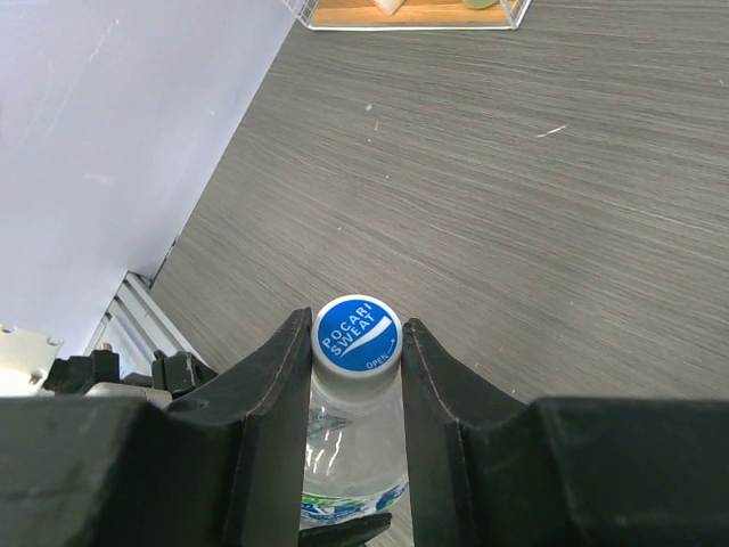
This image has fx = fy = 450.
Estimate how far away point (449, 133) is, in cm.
42.3
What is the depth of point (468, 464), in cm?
5.6
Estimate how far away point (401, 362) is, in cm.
14.0
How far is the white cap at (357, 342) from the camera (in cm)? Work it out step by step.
Actual size ≈ 3.2 cm
Opposite edges: (357, 295), (357, 401)
Size in pixels = 401 − 295 = 106 px
Depth = focal length × actual size ÷ size in pixels = 450 × 3.2 ÷ 106 = 13.6 cm
